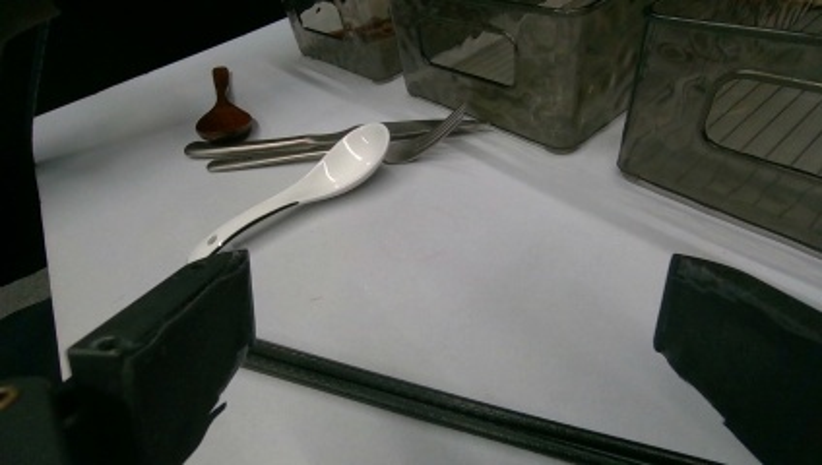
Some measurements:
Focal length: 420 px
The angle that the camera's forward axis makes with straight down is 47 degrees.
